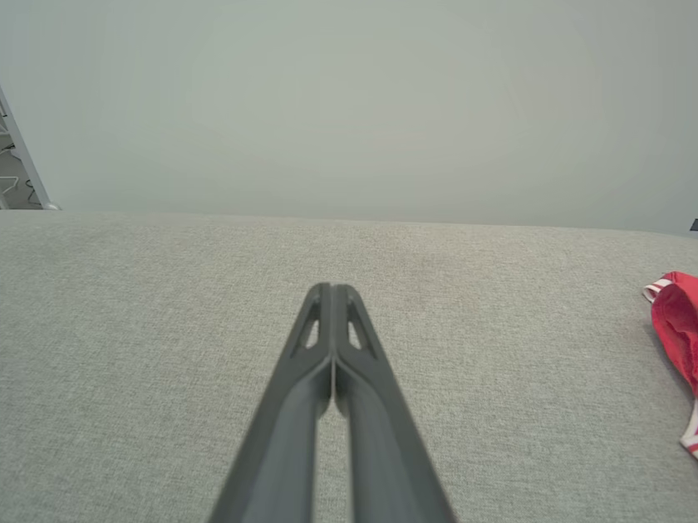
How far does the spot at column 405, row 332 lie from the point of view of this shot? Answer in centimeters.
roughly 30.4 cm
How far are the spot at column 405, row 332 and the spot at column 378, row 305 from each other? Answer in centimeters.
roughly 3.5 cm
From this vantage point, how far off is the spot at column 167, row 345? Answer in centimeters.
roughly 28.8 cm
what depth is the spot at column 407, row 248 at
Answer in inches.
roughly 16.4 in
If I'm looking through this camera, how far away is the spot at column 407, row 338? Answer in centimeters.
roughly 29.8 cm
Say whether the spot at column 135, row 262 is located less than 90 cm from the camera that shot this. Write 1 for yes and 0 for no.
1
